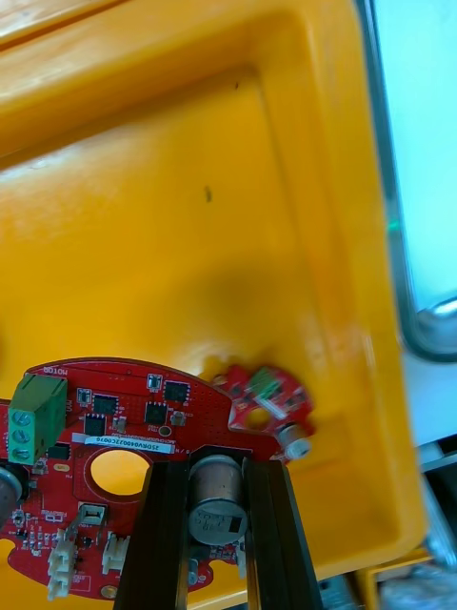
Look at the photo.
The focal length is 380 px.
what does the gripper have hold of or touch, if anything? a red circuit board, by its silver cylindrical part
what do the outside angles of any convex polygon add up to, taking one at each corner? they always add up to 360 degrees.
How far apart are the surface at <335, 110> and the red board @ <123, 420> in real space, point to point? 11.7 cm
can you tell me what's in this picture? a gripper with dark fingers is at a red circuit board above a yellow bin, with another red board lying in the bin.
